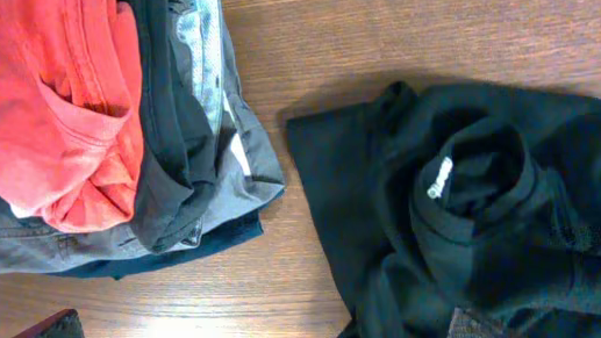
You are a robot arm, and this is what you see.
Q1. how far to the black garment at 471,180 from the fingertips
Give it in m. Leave out the unit.
A1. 0.240

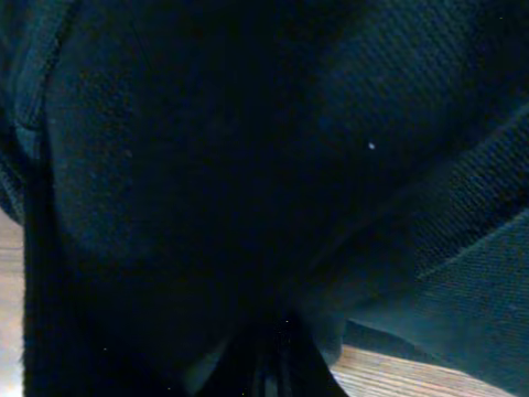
Q2. how far to the black garment at 328,164 from the fingertips
Give it in m. Leave out the unit.
A2. 0.049

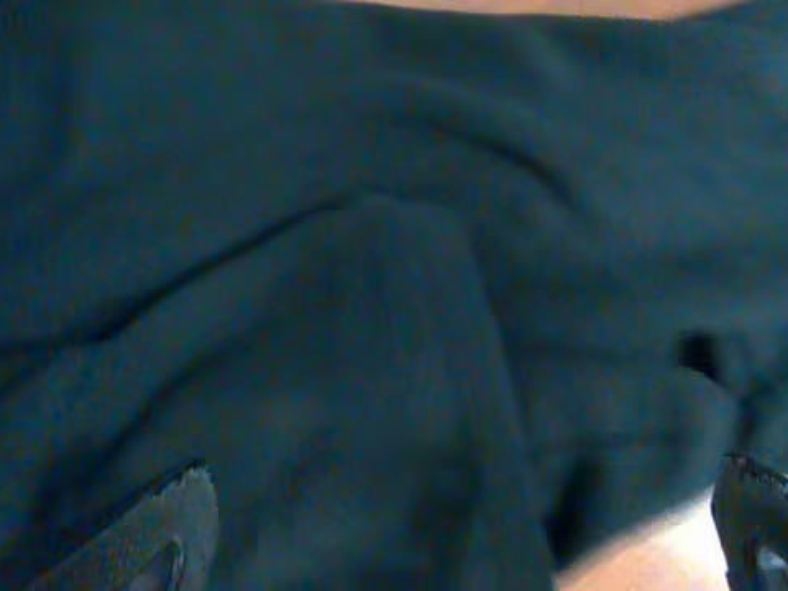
Q3. how far to the black garment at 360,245 from the fingertips
Give it in m. Leave out the unit.
A3. 0.090

